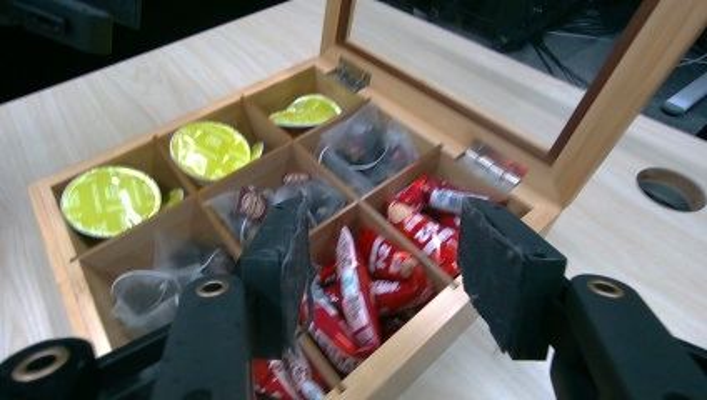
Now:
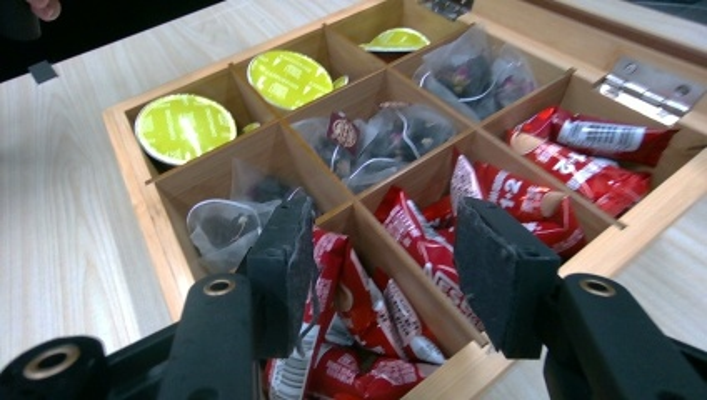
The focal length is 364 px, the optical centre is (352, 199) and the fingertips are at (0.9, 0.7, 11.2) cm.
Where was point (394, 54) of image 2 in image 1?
[299, 129]
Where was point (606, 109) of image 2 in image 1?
[464, 178]
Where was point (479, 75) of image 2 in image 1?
[372, 146]
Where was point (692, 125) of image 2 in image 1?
[518, 197]
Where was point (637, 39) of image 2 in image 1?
[484, 124]
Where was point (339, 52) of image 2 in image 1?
[256, 122]
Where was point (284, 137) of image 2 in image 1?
[201, 208]
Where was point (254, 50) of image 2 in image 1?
[177, 122]
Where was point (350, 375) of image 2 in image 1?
out of view
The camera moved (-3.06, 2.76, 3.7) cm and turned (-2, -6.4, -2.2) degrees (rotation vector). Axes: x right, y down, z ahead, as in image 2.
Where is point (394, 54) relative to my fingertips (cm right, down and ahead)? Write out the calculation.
Same point in image 1: (299, 129)
Lens distortion: small
With the camera's turn undone = (299, 129) rotated by (2, 6.4, 2.2) degrees = (343, 115)
Shift in y = 115 - 54 = 61 px
Pixels from centre = 115 - 199 = -84 px
Depth = (focal length * move down - pixels from centre * move ahead) / shift = (364 * 2.76 - (-84) * 3.7) / 61 = (1004.64 - (-310.8)) / 61 = 1315.44 / 61 = 21.6 cm
Right of the camera = (x - centre x) * depth / focal length = (394 - 352) * 21.6 / 364 = 2.5 cm
Down from the camera = (y - centre y) * depth / focal length = (54 - 199) * 21.6 / 364 = -8.6 cm
Offset = (right, down, depth) - fingertips = (2.5, -8.6, 21.6) - (0.9, 0.7, 11.2) = (1.6, -9.3, 10.4) cm
Would closing now pinch that exact spot? no
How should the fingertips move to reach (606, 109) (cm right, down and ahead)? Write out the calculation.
Same point in image 1: (464, 178)
Lens distortion: small
With the camera's turn undone = (464, 178) rotated by (2, 6.4, 2.2) degrees = (512, 169)
Shift in x = 512 - 606 = -94 px
Pixels from centre = 512 - 352 = 160 px
Depth = (focal length * move right - pixels from centre * move ahead) / shift = (364 * (-3.06) - 160 * 3.7) / (-94) = (-1113.84 - 592) / (-94) = -1705.84 / (-94) = 18.1 cm
Right of the camera: about 12.8 cm
Down from the camera: about -4.5 cm
Offset = (right, down, depth) - fingertips = (12.8, -4.5, 18.1) - (0.9, 0.7, 11.2) = (11.9, -5.2, 6.9) cm
Would closing now pinch that exact spot? no
